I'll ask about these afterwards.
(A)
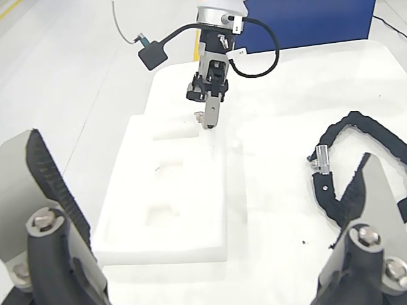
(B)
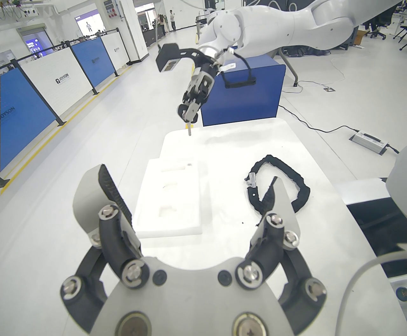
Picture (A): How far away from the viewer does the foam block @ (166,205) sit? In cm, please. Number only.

47.0

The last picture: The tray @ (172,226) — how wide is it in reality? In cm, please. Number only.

19.7

